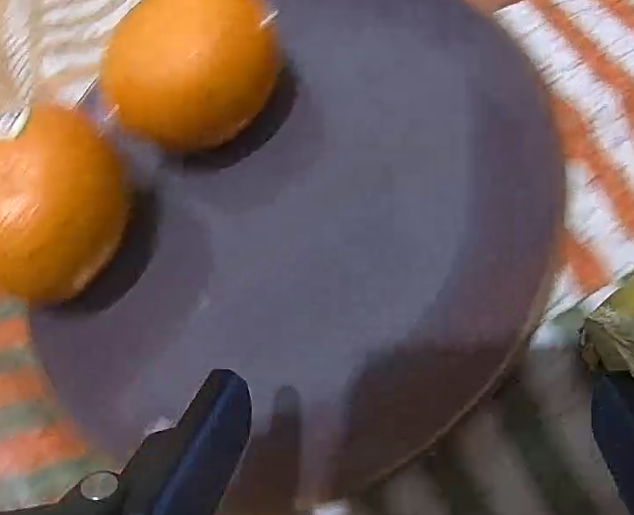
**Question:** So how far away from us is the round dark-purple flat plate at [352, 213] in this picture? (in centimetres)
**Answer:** 16.3

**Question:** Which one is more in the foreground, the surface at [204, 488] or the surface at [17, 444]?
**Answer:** surface at [204, 488]

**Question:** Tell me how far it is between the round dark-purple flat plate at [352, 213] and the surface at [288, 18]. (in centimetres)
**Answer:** 8.5

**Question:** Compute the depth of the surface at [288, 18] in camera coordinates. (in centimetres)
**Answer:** 19.2

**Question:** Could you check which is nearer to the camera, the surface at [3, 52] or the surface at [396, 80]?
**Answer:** surface at [396, 80]

